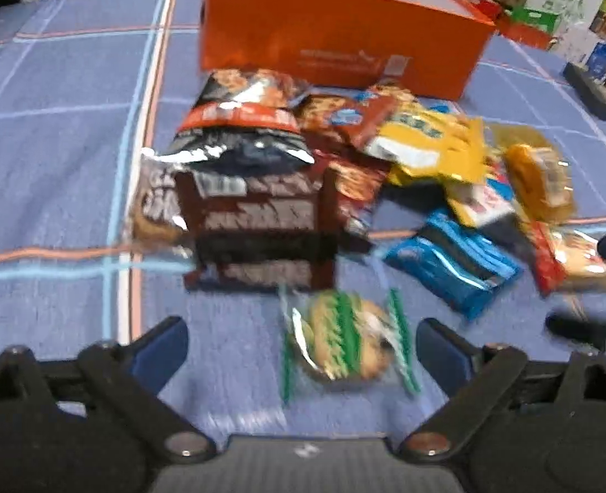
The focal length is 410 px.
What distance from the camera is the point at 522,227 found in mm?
274

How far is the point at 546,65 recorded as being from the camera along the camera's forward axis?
641mm

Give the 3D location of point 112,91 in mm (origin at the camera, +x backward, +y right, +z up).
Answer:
(-324, -172, 136)

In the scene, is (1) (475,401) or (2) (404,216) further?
(2) (404,216)

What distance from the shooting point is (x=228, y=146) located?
0.254m

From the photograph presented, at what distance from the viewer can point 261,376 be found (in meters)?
0.203

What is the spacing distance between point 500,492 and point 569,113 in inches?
25.48

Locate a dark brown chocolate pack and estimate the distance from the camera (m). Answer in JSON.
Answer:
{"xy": [258, 232], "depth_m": 0.219}

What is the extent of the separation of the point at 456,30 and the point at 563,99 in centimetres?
34.2

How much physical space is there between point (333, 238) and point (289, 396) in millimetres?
90

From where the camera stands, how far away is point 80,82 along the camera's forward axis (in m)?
0.326

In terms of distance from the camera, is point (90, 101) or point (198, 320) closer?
point (198, 320)

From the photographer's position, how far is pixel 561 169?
30.8 centimetres

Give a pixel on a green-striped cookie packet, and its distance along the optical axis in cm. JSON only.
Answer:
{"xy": [347, 343], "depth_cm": 20.3}

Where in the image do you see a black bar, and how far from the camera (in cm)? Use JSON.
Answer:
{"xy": [591, 99], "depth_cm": 54.8}

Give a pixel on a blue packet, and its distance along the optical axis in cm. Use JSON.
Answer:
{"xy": [458, 265], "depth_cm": 24.2}

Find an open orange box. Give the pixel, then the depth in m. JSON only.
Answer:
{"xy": [336, 38], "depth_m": 0.336}

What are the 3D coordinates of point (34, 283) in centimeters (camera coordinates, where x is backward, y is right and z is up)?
(-20.2, -15.5, -2.4)

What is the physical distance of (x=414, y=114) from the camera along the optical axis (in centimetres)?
29.9

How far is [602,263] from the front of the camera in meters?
0.278

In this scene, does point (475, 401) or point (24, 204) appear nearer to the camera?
point (475, 401)

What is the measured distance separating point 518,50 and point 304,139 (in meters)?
0.631
